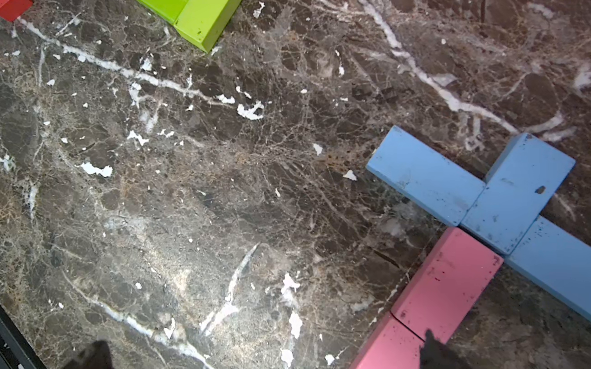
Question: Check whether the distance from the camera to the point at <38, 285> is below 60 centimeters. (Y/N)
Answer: Y

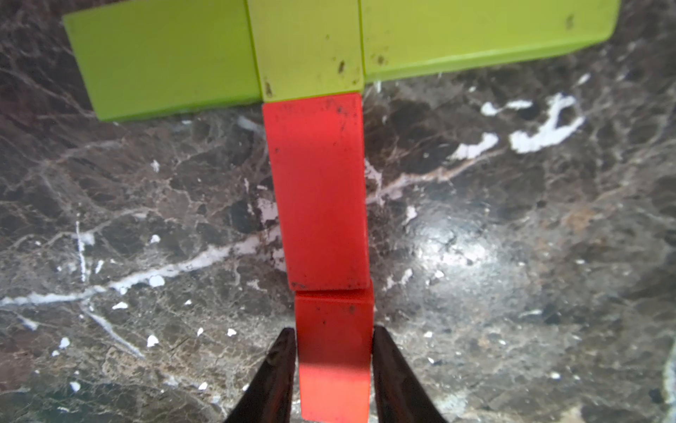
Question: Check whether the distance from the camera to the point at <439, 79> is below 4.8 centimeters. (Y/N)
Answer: N

